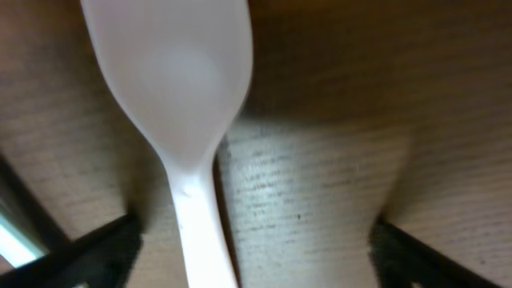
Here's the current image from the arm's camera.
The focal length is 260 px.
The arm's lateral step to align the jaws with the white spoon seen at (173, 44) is 16 mm left.
